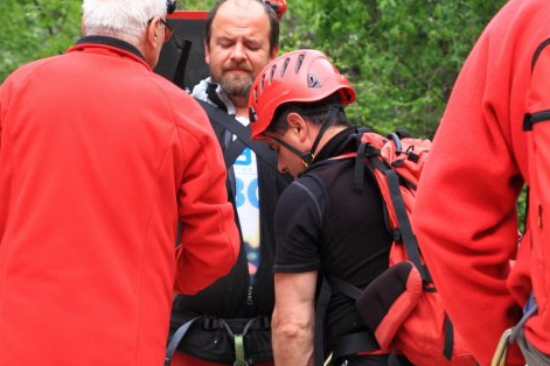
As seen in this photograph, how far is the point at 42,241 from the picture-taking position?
3953mm

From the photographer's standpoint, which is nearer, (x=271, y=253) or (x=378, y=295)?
(x=378, y=295)

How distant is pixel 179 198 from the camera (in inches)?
169

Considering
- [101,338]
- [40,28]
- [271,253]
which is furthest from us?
[40,28]

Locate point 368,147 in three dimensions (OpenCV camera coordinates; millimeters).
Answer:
(336, -128, 4418)

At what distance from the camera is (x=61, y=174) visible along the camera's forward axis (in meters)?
3.98

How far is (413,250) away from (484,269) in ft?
5.00

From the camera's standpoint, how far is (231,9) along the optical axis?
5.52 m

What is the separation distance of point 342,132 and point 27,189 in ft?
4.04

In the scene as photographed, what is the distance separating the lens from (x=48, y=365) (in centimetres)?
392

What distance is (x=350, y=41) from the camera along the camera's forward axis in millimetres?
9763

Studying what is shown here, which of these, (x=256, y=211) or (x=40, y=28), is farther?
(x=40, y=28)

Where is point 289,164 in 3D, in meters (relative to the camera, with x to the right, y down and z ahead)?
(0.05, -0.07, 4.79)

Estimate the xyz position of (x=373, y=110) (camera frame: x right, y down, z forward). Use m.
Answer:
(0.72, -0.54, 9.01)

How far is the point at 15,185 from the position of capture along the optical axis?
13.3ft

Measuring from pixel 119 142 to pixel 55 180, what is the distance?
24 cm

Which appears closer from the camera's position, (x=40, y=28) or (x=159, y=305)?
(x=159, y=305)

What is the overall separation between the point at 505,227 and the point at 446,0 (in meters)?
6.62

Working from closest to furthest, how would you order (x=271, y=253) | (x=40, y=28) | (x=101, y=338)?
(x=101, y=338), (x=271, y=253), (x=40, y=28)

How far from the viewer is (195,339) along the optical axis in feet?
16.5

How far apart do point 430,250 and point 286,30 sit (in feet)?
35.2

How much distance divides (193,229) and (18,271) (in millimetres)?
669

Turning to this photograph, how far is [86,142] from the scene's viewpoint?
13.2ft
